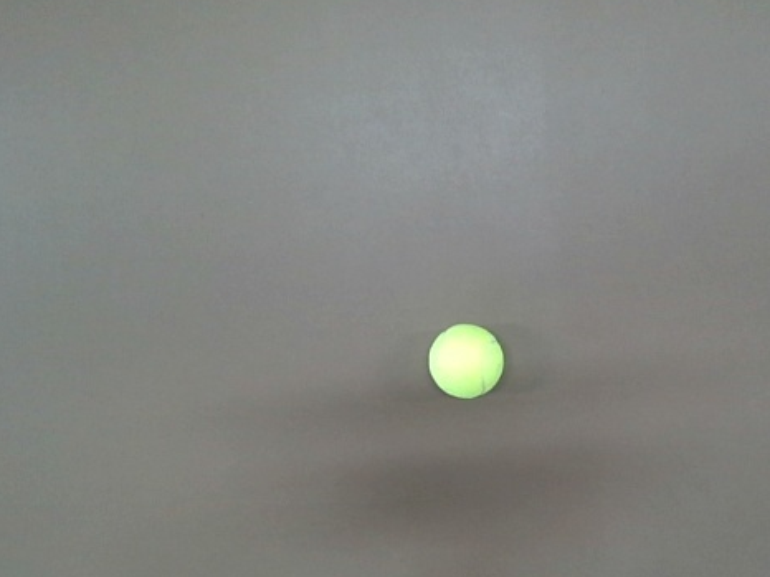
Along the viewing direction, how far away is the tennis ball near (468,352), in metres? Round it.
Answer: Roughly 0.55 metres.
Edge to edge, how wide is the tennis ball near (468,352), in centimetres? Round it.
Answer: That'd be about 6 centimetres.
